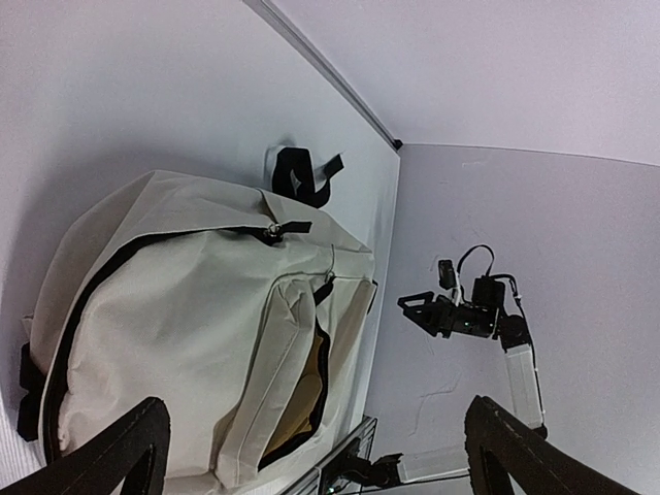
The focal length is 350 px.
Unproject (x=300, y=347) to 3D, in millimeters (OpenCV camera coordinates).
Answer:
(-17, 86, 276)

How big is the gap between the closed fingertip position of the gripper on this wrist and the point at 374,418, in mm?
899

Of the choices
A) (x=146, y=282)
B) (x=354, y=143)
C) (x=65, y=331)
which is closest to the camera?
(x=65, y=331)

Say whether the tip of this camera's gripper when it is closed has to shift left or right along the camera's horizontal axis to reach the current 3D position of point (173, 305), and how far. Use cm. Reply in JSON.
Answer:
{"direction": "left", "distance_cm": 9.2}

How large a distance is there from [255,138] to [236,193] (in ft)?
0.430

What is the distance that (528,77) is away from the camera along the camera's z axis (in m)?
0.458

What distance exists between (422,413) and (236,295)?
30.46 inches

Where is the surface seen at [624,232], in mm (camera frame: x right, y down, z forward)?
(726, -21, 624)

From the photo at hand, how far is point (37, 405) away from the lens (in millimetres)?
158

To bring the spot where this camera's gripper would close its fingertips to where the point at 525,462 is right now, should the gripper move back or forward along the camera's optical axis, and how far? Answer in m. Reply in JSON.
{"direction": "back", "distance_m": 0.034}

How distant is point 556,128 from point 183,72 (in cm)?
70.7

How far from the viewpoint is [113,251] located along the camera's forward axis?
163mm

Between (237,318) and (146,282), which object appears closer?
(146,282)

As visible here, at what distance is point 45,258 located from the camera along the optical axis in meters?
0.191

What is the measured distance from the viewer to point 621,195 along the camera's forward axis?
2.078ft

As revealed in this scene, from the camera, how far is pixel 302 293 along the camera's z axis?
11.57 inches

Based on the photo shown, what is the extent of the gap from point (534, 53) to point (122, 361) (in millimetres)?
585

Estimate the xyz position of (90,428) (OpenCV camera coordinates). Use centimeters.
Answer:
(-15.0, 12.2, 17.2)

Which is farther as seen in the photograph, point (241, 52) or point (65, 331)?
point (241, 52)

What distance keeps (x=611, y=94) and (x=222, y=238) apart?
2.067 feet

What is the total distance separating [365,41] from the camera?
1.520 ft

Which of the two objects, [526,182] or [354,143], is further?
[526,182]

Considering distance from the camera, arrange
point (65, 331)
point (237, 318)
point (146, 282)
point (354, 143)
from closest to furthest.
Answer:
point (65, 331) → point (146, 282) → point (237, 318) → point (354, 143)

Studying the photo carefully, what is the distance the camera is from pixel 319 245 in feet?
1.090

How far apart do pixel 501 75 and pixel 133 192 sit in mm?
548

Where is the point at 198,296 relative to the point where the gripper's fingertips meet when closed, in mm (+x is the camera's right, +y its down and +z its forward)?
(-81, -16, 126)

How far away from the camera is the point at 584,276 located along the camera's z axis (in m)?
0.667
